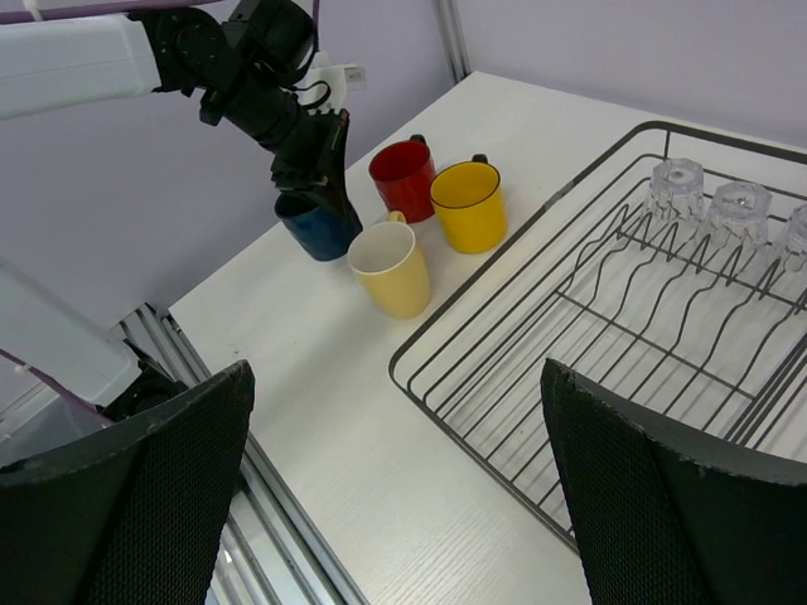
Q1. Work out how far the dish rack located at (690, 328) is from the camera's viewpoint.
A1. About 484 millimeters.

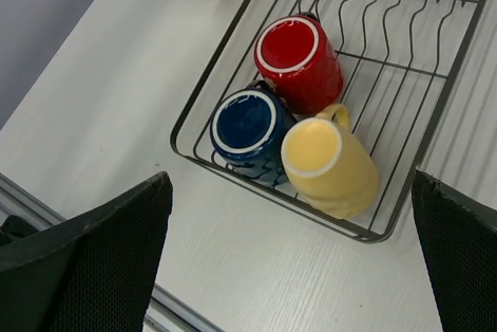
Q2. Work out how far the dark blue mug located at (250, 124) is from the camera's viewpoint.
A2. About 416 millimeters.

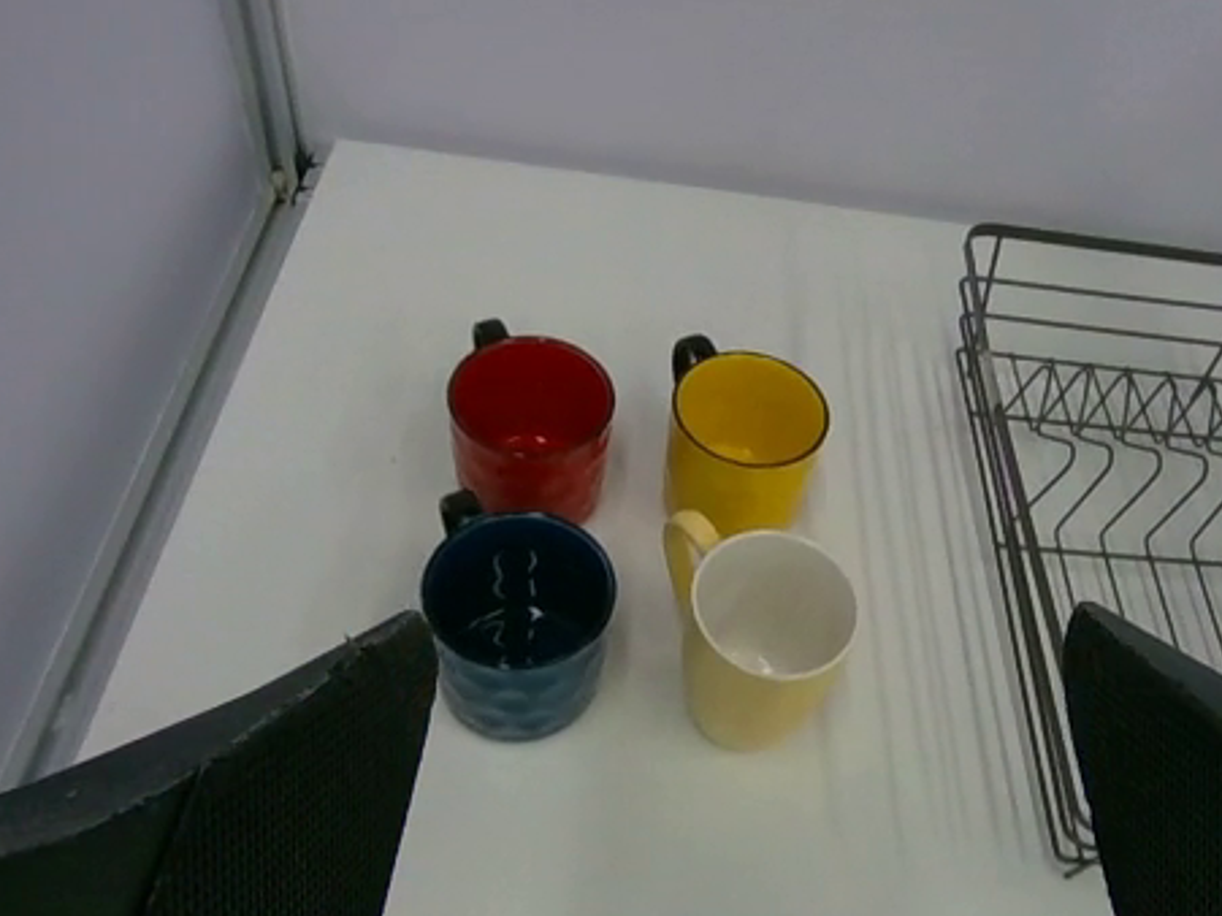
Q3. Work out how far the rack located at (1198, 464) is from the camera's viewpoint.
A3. About 739 millimeters.

